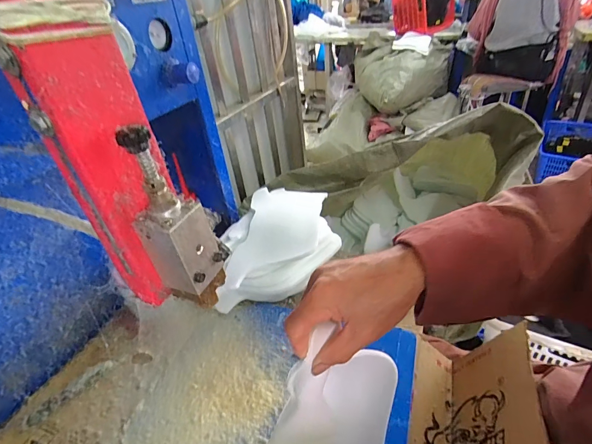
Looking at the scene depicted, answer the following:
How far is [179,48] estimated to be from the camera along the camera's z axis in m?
0.521

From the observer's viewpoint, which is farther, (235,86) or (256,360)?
(235,86)

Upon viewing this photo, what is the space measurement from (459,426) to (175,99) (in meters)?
0.592

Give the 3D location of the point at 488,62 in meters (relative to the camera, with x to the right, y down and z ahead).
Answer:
(1.112, -0.917, 1.970)

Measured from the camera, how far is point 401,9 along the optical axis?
2146mm

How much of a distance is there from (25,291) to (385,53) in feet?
7.393

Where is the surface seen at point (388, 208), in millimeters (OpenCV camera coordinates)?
(288, -44, 1074)

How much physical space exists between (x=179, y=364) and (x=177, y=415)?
0.079 metres

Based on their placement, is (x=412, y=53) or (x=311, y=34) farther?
(x=311, y=34)

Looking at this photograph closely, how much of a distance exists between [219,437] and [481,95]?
2.149 meters

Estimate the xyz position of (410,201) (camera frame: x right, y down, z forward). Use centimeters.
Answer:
(34.8, -6.3, 104.9)

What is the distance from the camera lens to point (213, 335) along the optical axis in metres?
0.543

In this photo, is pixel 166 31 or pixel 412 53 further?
pixel 412 53

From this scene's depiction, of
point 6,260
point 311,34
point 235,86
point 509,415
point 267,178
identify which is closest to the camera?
point 509,415

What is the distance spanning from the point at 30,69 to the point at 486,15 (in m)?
2.373

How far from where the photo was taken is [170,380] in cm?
49.6

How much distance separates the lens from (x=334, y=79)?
245.6 cm

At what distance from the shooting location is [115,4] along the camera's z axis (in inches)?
16.67

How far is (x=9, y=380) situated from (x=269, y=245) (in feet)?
1.258

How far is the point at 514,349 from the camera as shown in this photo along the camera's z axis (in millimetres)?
433

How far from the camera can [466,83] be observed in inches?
77.48

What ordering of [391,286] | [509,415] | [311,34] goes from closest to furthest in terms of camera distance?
[391,286] → [509,415] → [311,34]

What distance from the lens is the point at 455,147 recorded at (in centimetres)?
98.4
